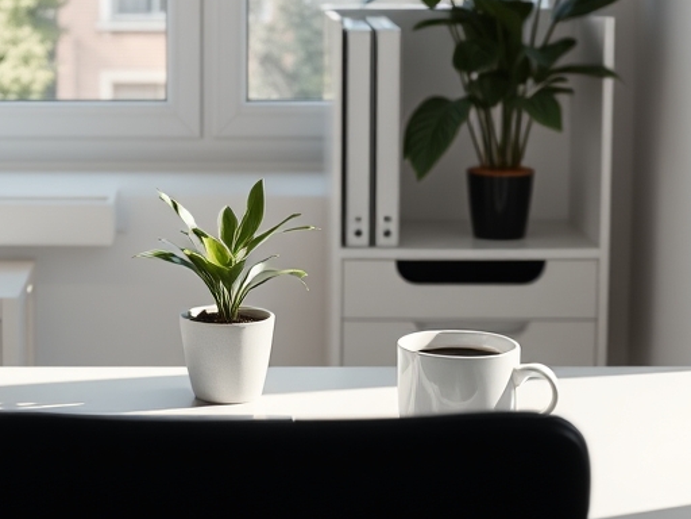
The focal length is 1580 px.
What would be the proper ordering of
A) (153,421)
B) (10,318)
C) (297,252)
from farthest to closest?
1. (297,252)
2. (10,318)
3. (153,421)

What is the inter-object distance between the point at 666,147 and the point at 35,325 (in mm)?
1248

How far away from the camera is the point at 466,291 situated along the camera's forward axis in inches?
115

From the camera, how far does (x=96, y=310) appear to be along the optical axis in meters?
3.14

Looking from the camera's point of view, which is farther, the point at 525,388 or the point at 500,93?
the point at 500,93

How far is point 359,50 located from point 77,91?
0.85 m

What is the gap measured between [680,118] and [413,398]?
1.43m

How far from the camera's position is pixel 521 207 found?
296 centimetres

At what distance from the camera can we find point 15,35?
3296 millimetres

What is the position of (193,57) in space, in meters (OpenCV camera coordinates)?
(-0.32, -0.43, 3.34)

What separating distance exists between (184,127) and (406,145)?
0.67 metres

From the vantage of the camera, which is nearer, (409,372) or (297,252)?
(409,372)

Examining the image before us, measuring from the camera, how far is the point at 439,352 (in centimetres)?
165

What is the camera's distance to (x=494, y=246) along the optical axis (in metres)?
2.93

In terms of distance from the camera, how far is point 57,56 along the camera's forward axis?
3332mm

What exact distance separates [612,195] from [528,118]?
0.24 metres

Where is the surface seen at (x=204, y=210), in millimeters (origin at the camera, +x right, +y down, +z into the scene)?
(-277, -96, 3103)

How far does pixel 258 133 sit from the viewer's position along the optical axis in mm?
3380

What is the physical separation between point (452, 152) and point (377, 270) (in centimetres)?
47

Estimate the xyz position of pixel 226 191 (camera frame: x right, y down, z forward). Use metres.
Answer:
(-0.24, -0.13, 3.13)

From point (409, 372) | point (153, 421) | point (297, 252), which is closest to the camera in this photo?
point (153, 421)

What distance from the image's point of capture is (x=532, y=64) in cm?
293

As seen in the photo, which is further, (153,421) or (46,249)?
(46,249)
